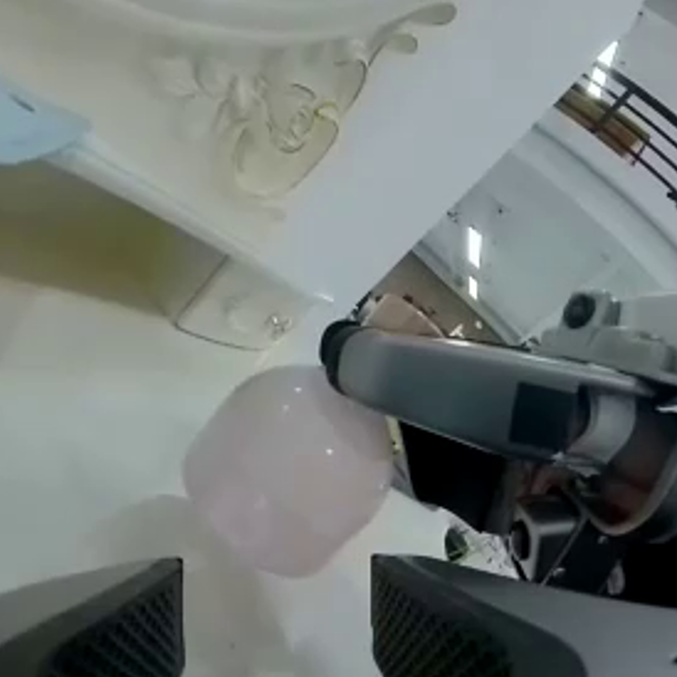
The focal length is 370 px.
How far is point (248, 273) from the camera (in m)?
0.278
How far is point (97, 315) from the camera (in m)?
0.222
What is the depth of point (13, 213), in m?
0.215
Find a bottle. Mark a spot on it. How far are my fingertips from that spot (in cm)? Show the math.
Where the fingertips would meet: pixel (315, 543), depth ≈ 11.0 cm
Bottle: pixel (290, 468), depth ≈ 11.4 cm
Ahead = object depth − fingertip depth = 11.4 − 11.0 = 0.4 cm
Right of the fingertips ≈ -0.8 cm
Down from the fingertips ≈ -2.4 cm
Total distance = √(ahead² + right² + down²) = √(0.4² + (-0.8)² + (-2.4)²) = 2.6 cm
